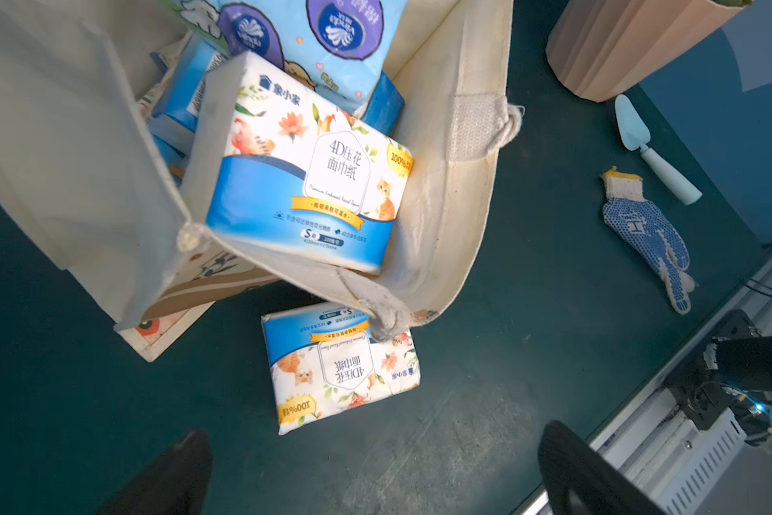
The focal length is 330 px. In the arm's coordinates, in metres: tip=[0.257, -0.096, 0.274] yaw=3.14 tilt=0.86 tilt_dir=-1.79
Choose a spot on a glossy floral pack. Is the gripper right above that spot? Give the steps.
Glossy floral pack: pixel (334, 371)
Going straight down, the gripper lands at: (318, 387)
Gap right in the image ≈ 0.012 m
Gap up in the image ≈ 0.011 m
Image right, in the arm's axes = (cos(yaw), sin(yaw)) = (cos(3.14), sin(3.14)) = (-1.000, 0.002)
Image up, in the arm's axes = (-sin(yaw), cos(yaw)) = (-0.002, -1.000)
Move = gap right × image right + gap up × image up = 0.012 × (-1.000, 0.002) + 0.011 × (-0.002, -1.000) = (-0.012, -0.011) m
Target = tip + move = (0.257, -0.096) + (-0.012, -0.011) = (0.245, -0.107) m
Distance to move = √((-0.012)² + (-0.011)²) = 0.016 m
Lined up (within 0.02 m)? 0.016 < 0.02, so yes
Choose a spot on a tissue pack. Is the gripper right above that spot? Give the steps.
Tissue pack: pixel (307, 175)
Going straight down, the gripper lands at: (318, 387)
Gap right in the image ≈ -0.023 m
Gap up in the image ≈ 0.100 m
Image right, in the arm's axes = (cos(yaw), sin(yaw)) = (cos(3.14), sin(3.14)) = (-1.000, 0.002)
Image up, in the arm's axes = (-sin(yaw), cos(yaw)) = (-0.002, -1.000)
Move = gap right × image right + gap up × image up = -0.023 × (-1.000, 0.002) + 0.100 × (-0.002, -1.000) = (0.023, -0.100) m
Target = tip + move = (0.257, -0.096) + (0.023, -0.100) = (0.280, -0.196) m
Distance to move = √(0.023² + (-0.100)²) = 0.103 m
Lined up (within 0.02 m)? 0.103 ≥ 0.02, so no
